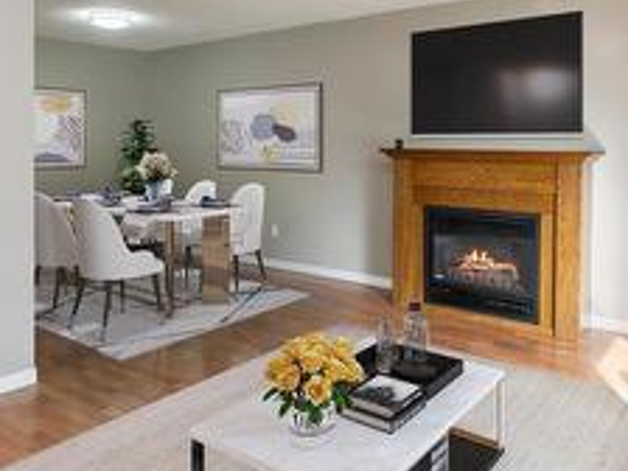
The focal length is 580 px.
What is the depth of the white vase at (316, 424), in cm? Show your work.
Edge pixels: (289, 424), (335, 424)
Actual size ≈ 14.5 cm
Size in the image = 335 - 289 = 46 px
Depth = focal length × actual size / size in the image = 580 × 14.5 / 46 = 182.8 cm
